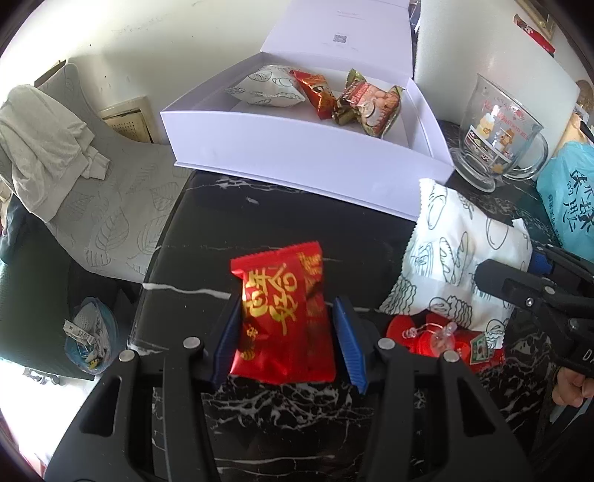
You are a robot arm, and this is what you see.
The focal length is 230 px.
By my estimate, the surface at (315, 332) is 10.6 cm from the camera.
In camera coordinates, the surface at (392, 287) has a depth of 13.4 cm.
The distance from the camera to the surface at (375, 175) is 14.2 cm.
The surface at (366, 408) is at a depth of 9.6 cm.
In camera coordinates, the surface at (304, 131) has a depth of 13.1 cm.
Relative to the camera, the surface at (157, 273) sits at a depth of 13.7 cm.
Taking depth into account, the surface at (366, 408) and the surface at (392, 287) are 7.7 cm apart.
